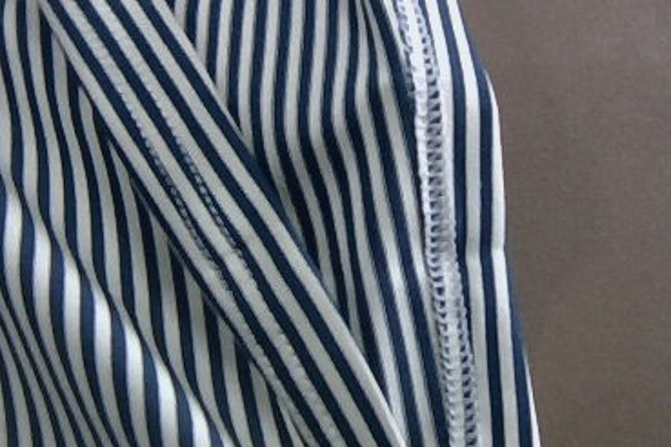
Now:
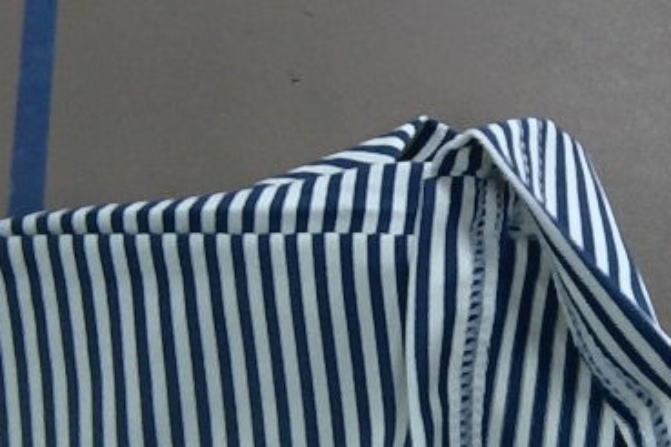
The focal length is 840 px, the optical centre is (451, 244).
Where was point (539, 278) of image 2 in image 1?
out of view
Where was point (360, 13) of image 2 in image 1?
out of view
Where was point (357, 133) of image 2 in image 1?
out of view
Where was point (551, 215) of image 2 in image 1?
out of view
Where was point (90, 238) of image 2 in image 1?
out of view
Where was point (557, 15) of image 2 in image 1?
out of view
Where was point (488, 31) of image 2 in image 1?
out of view
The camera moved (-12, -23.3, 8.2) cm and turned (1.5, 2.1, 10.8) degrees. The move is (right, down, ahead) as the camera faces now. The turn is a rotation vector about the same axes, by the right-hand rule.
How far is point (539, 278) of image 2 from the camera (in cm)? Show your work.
Match in image 1: out of view, so can't triangulate
Depth ≈ 19.2 cm
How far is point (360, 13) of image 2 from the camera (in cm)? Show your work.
Match in image 1: out of view, so can't triangulate
Depth ≈ 23.8 cm
